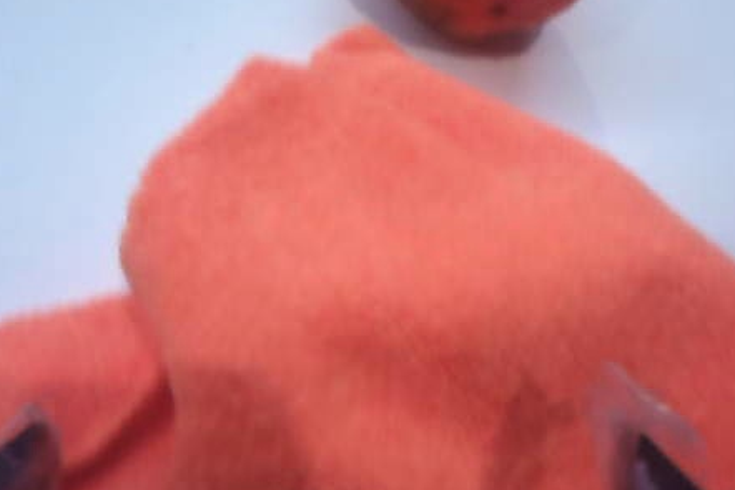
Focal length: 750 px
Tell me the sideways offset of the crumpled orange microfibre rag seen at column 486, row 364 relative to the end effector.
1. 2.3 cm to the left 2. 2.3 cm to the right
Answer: 2. 2.3 cm to the right
